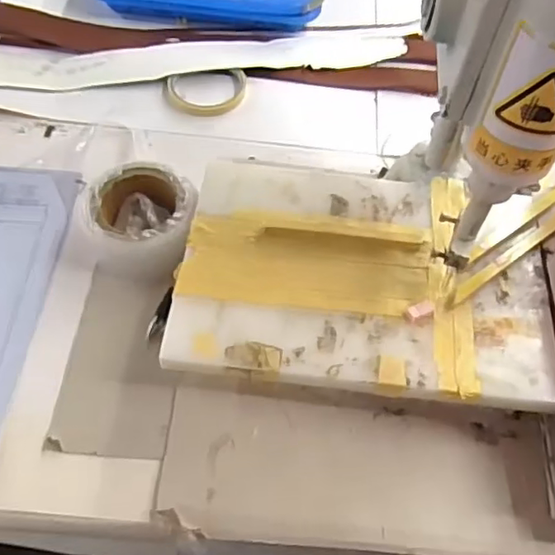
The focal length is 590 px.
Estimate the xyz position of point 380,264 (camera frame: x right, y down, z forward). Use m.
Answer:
(0.084, -0.010, 0.483)

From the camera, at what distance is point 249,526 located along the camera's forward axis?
0.434 m

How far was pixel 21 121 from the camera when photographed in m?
0.628

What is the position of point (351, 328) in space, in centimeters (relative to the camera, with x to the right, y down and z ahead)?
(5.7, 3.9, 45.4)

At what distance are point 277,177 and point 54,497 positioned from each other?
310 millimetres

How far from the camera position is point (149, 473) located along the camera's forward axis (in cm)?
45.0

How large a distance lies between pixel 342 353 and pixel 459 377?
0.288 feet

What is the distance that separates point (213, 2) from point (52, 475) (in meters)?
0.556

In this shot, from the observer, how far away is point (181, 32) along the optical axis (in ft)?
2.297

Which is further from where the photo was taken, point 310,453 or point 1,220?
point 1,220

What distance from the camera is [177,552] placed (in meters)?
0.452

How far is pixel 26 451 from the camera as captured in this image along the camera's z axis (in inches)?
17.75

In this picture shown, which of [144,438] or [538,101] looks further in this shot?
[144,438]

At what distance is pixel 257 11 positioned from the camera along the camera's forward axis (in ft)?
2.330

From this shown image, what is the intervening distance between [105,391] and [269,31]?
468 millimetres

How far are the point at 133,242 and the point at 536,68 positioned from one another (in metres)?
0.345

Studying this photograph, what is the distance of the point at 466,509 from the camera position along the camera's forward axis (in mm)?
446

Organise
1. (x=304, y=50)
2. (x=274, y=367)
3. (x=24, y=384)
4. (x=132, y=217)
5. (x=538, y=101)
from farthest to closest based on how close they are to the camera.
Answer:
(x=304, y=50) > (x=132, y=217) > (x=24, y=384) > (x=274, y=367) > (x=538, y=101)

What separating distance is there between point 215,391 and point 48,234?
22.2 cm

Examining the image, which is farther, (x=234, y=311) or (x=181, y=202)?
(x=181, y=202)

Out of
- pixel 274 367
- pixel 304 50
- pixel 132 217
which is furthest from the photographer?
pixel 304 50

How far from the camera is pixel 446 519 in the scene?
1.452ft

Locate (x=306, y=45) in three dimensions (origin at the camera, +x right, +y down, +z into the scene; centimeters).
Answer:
(3.5, -27.5, 69.8)
